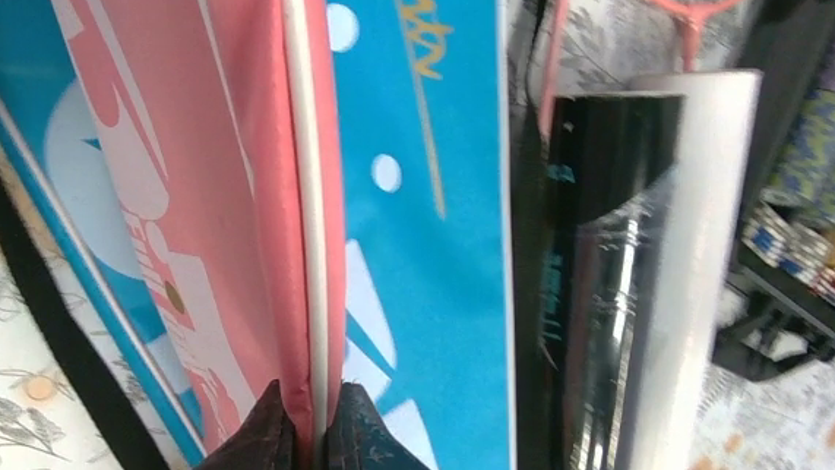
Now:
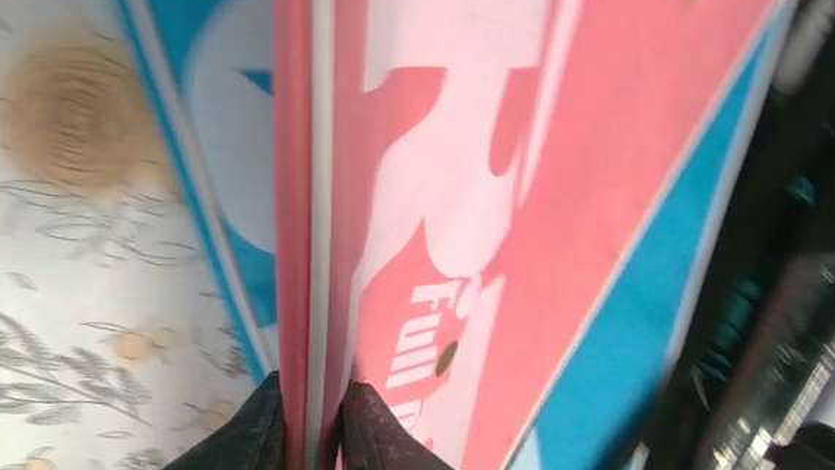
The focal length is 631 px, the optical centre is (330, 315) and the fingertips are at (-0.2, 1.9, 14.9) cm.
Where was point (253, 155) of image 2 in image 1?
[105, 205]
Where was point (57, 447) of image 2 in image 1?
out of view
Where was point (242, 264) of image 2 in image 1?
[118, 294]
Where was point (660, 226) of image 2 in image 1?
[462, 217]
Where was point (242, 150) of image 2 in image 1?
[95, 202]
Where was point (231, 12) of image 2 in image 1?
[64, 100]
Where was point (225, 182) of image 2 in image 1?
[91, 228]
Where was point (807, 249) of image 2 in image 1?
[584, 218]
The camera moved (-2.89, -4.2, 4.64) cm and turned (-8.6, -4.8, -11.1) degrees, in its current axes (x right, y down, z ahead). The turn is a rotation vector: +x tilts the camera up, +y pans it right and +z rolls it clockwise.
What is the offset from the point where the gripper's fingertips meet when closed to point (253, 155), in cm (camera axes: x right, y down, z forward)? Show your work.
Match in image 1: (105, 205)
Lens distortion: small
With the camera's turn undone = (105, 205) rotated by (8.6, 4.8, 11.1) degrees = (189, 71)
Shift in y = 71 - 155 = -84 px
Pixels from centre = 71 - 315 = -244 px
Depth = (focal length * move down - pixels from centre * move ahead) / shift = (631 * (-4.2) - (-244) * 4.64) / (-84) = (-2650.2 - (-1132.16)) / (-84) = -1518.04 / (-84) = 18.1 cm
Right of the camera = (x - centre x) * depth / focal length = (253 - 330) * 18.1 / 631 = -2.2 cm
Down from the camera = (y - centre y) * depth / focal length = (155 - 315) * 18.1 / 631 = -4.6 cm
Offset = (right, down, depth) - fingertips = (-2.2, -4.6, 18.1) - (-0.2, 1.9, 14.9) = (-2.0, -6.5, 3.2) cm
Between the fingers? no
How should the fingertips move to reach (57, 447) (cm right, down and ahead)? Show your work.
Match in image 1: out of view, so can't triangulate
Depth ≈ 22.9 cm
Right of the camera = (x - centre x) * depth / focal length = (57 - 330) * 22.9 / 631 = -9.9 cm
Down from the camera = (y - centre y) * depth / focal length = (447 - 315) * 22.9 / 631 = 4.8 cm
Offset = (right, down, depth) - fingertips = (-9.9, 4.8, 22.9) - (-0.2, 1.9, 14.9) = (-9.7, 2.9, 8.0) cm
Between the fingers? no
